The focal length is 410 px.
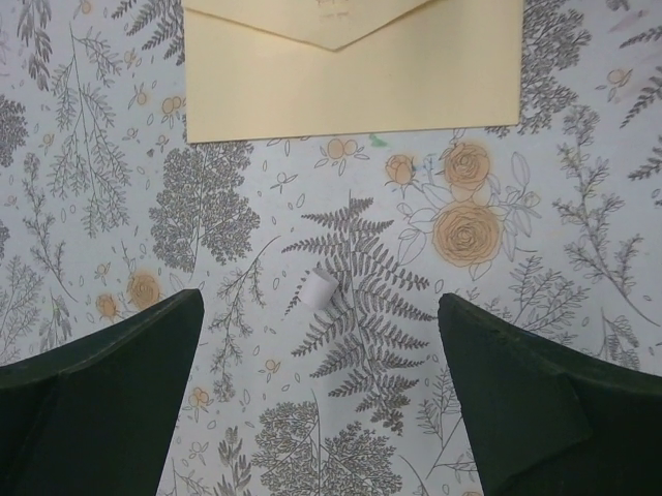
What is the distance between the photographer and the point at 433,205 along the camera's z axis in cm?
25.1

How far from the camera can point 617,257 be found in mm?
226

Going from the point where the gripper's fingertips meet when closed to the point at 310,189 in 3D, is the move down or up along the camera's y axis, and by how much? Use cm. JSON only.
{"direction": "up", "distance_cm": 6.0}

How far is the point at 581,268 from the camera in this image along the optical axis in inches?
9.11

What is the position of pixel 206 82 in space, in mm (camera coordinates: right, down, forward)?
(-82, -120, 284)

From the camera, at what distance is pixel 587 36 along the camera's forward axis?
223mm

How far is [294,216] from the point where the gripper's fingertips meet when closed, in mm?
135

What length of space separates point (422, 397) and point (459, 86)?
195 mm

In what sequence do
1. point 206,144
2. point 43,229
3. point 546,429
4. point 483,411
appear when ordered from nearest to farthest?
point 546,429
point 483,411
point 206,144
point 43,229

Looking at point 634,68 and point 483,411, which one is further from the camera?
point 634,68

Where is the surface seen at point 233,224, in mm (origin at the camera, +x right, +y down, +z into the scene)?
(-64, -19, 289)

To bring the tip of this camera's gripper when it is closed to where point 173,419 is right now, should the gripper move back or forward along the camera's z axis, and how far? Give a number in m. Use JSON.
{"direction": "back", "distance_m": 0.028}

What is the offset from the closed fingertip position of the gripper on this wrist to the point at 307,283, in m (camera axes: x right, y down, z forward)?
(-0.008, 0.002, 0.110)

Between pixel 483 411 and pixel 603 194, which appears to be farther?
pixel 603 194

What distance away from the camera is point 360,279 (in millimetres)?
267

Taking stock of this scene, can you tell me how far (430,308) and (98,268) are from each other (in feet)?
0.846

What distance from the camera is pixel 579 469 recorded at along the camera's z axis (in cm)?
6.9

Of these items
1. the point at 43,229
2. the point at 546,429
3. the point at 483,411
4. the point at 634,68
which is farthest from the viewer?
the point at 43,229

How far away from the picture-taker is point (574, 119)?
8.96 inches

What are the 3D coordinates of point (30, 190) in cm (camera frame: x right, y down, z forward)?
(-24.6, -5.2, 33.7)

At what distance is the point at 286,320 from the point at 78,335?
0.186 m

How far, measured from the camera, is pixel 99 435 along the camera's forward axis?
0.081m

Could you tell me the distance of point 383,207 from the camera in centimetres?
25.9

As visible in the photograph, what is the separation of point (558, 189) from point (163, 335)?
8.81 inches

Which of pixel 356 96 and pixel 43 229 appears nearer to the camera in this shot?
pixel 356 96

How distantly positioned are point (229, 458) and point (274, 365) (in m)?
0.085

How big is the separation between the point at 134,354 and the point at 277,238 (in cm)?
18.8
